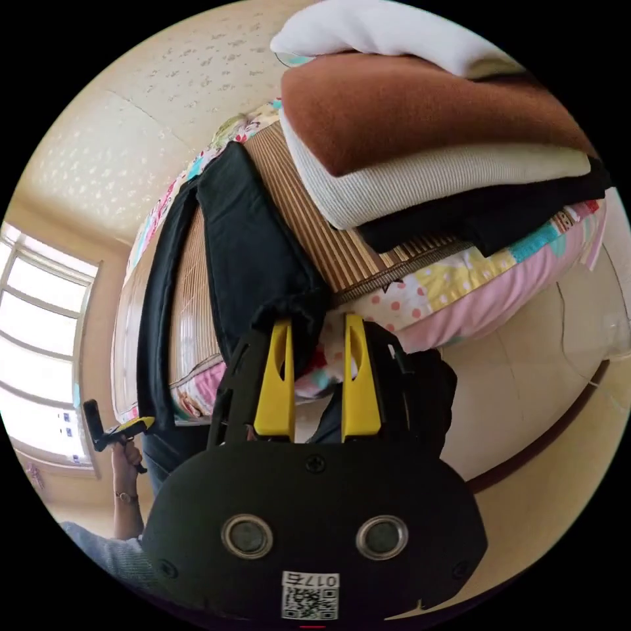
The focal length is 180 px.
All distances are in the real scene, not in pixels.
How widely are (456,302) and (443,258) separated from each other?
44mm

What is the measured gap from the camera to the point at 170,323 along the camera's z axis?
361 millimetres

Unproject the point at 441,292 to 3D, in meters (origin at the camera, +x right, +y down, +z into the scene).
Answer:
(0.116, -0.027, 0.145)

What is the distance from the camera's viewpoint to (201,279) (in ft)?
1.046

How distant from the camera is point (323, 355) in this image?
0.595ft

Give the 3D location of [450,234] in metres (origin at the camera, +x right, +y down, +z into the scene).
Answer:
(0.139, -0.090, 0.147)

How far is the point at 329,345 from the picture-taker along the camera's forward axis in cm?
18.0

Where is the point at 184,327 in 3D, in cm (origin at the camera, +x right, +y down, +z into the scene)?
(-26.6, 1.0, 31.8)

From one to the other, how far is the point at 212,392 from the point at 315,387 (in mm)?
167

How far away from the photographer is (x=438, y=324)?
15.2 cm

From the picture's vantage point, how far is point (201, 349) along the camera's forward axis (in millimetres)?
269

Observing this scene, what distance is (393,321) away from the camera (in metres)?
0.160

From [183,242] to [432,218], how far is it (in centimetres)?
57.1

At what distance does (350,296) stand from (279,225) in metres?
0.129

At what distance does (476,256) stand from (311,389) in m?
0.223

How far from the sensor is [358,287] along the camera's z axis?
173 mm

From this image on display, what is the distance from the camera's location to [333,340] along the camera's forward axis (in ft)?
0.585

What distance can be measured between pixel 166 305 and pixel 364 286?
0.450m
